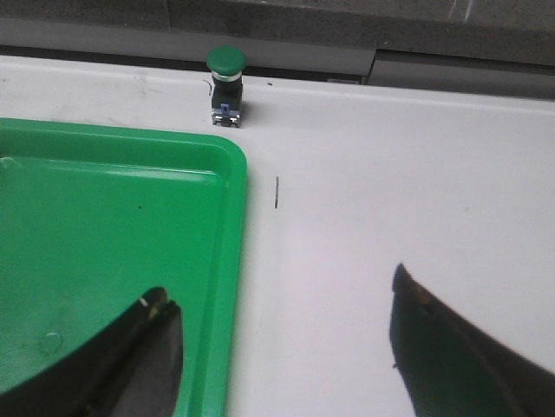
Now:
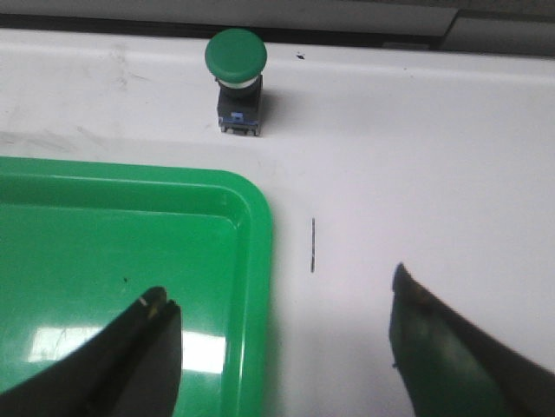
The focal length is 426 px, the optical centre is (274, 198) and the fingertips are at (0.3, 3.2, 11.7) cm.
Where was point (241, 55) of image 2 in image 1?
[229, 56]
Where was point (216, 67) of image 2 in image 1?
[212, 63]
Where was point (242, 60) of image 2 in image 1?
[229, 59]
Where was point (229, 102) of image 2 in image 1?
[219, 95]
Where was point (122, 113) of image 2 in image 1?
[142, 111]
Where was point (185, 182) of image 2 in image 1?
[185, 140]
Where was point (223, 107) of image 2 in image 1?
[215, 99]
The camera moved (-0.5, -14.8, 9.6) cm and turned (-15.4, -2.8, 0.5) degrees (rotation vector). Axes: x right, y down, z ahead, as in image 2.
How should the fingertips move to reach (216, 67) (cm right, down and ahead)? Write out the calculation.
Same point in image 1: (212, 63)
Lens distortion: small
With the camera's turn undone = (212, 63) rotated by (15.4, 2.8, -0.5) degrees = (224, -76)
Shift in y = -76 − 67 = -143 px
Pixels from centre = -76 − 198 = -274 px
Depth = (focal length × move down − pixels from centre × move ahead) ÷ shift = (426 × (-14.8) − (-274) × 9.6) ÷ (-143) = (-6304.8 − (-2630.4)) ÷ (-143) = -3674.4 ÷ (-143) = 25.7 cm
Right of the camera = (x − centre x) × depth ÷ focal length = (216 − 274) × 25.7 ÷ 426 = -3.5 cm
Down from the camera = (y − centre y) × depth ÷ focal length = (67 − 198) × 25.7 ÷ 426 = -7.9 cm
Offset = (right, down, depth) − fingertips = (-3.5, -7.9, 25.7) − (0.3, 3.2, 11.7) = (-3.8, -11.1, 14.0) cm
Is that point where the fingertips would close? no
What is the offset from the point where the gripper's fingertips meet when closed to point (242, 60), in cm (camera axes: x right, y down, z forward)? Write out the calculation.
Same point in image 1: (229, 59)
Lens distortion: small
With the camera's turn undone = (229, 59) rotated by (15.4, 2.8, -0.5) degrees = (243, -82)
Shift in y = -82 − 60 = -142 px
Pixels from centre = -82 − 198 = -280 px
Depth = (focal length × move down − pixels from centre × move ahead) ÷ shift = (426 × (-14.8) − (-280) × 9.6) ÷ (-142) = (-6304.8 − (-2688)) ÷ (-142) = -3616.8 ÷ (-142) = 25.5 cm
Right of the camera = (x − centre x) × depth ÷ focal length = (242 − 274) × 25.5 ÷ 426 = -1.9 cm
Down from the camera = (y − centre y) × depth ÷ focal length = (60 − 198) × 25.5 ÷ 426 = -8.3 cm
Offset = (right, down, depth) − fingertips = (-1.9, -8.3, 25.5) − (0.3, 3.2, 11.7) = (-2.2, -11.5, 13.8) cm
Is that point where the fingertips would close? no
